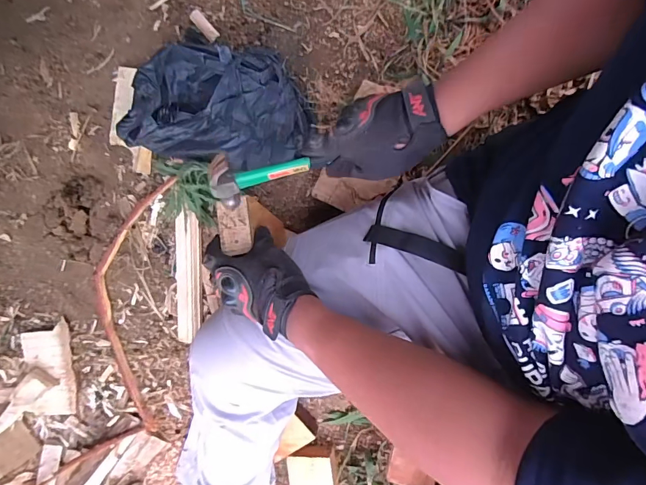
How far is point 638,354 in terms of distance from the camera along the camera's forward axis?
0.672ft

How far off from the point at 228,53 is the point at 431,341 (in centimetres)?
50.5

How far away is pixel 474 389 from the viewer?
12.32 inches

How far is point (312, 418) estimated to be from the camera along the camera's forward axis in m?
0.771

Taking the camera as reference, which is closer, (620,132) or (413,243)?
(620,132)

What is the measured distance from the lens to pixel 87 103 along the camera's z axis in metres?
0.671

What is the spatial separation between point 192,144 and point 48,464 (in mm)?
646

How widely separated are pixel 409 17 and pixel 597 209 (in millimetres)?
485

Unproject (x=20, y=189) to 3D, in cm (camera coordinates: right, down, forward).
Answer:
(-51.8, -9.1, 67.9)

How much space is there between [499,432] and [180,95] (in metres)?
0.634

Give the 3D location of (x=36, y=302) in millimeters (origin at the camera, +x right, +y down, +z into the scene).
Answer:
(-520, 109, 723)

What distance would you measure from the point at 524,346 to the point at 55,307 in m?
0.774

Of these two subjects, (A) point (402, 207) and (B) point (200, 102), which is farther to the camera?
(B) point (200, 102)

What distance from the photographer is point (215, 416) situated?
0.583m

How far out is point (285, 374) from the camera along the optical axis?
0.495m

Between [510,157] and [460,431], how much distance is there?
0.250m

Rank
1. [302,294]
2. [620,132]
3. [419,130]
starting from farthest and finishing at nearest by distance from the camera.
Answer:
1. [302,294]
2. [419,130]
3. [620,132]

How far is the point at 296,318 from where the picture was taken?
41.0 cm

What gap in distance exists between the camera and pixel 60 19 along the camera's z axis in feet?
2.173

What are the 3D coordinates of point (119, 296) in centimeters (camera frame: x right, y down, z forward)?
(-37.4, 9.8, 72.8)

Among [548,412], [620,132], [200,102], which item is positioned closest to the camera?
[620,132]

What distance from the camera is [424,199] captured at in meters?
0.456

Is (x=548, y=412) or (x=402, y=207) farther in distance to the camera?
(x=402, y=207)
